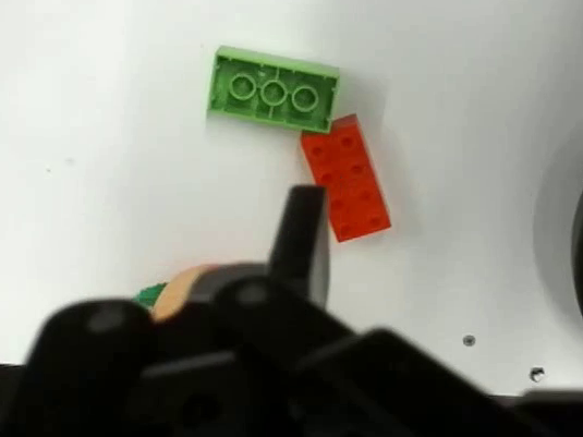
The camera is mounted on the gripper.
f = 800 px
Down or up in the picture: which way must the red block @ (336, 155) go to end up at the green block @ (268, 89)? Up.
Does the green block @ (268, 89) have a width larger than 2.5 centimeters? Yes.
